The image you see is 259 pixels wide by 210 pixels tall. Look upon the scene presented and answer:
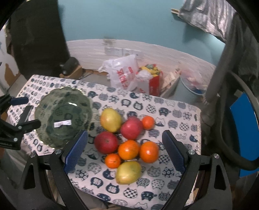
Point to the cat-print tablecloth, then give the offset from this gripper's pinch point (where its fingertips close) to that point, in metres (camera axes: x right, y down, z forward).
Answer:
(170, 113), offset (0.172, -0.004, 0.227)

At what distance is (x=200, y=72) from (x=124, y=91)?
72.8 centimetres

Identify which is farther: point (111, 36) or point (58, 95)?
point (111, 36)

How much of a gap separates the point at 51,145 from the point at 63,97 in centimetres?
21.1

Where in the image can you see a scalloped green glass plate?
[63,116]

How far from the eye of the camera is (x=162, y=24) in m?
0.49

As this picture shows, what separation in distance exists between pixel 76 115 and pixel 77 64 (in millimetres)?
898

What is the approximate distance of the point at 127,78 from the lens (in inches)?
31.43

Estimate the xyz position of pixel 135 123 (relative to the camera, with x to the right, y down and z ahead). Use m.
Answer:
(0.030, 0.055, 0.293)

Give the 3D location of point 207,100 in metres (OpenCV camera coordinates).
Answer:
(0.530, -0.024, 0.483)

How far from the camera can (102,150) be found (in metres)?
0.26

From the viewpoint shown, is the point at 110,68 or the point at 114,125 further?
the point at 110,68

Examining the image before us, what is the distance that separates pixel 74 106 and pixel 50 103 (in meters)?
0.11

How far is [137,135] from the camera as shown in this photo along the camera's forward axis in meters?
0.29

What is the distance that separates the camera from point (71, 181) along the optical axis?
20.4 centimetres

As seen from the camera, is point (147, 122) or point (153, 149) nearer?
point (153, 149)

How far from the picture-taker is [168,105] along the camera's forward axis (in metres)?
0.37

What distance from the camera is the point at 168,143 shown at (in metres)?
0.10

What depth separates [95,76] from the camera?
1.05m
